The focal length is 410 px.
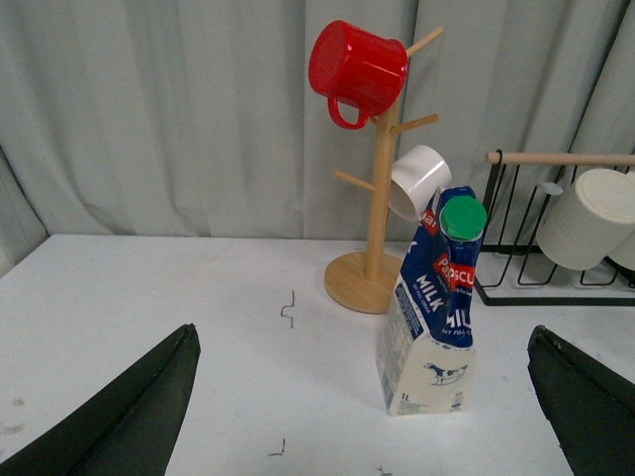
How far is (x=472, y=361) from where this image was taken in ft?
1.051

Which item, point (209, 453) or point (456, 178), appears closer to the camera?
point (209, 453)

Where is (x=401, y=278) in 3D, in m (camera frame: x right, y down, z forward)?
(0.078, 0.038, 0.374)

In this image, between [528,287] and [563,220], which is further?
[528,287]

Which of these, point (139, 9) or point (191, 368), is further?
point (139, 9)

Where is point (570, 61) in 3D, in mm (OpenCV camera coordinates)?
(297, -208, 471)

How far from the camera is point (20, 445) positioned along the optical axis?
0.343m

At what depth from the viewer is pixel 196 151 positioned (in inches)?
21.27

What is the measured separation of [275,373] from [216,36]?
0.378 meters

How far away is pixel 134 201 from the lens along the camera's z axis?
0.596 metres

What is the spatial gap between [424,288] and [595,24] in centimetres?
37.0

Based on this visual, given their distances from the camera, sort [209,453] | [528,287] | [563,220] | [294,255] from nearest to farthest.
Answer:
[209,453], [563,220], [528,287], [294,255]

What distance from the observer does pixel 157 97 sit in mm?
508

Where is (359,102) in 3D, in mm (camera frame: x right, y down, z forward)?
(40, -130, 388)

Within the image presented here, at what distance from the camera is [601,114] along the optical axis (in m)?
0.504

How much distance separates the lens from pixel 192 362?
0.316 ft

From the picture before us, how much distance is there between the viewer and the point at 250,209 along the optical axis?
1.980ft

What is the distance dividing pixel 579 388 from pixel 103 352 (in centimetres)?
46.9

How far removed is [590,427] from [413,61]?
463 millimetres

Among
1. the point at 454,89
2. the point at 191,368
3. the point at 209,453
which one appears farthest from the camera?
the point at 454,89

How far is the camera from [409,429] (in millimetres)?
360

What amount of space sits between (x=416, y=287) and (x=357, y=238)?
11.71 inches

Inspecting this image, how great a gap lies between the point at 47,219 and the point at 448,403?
0.632 metres
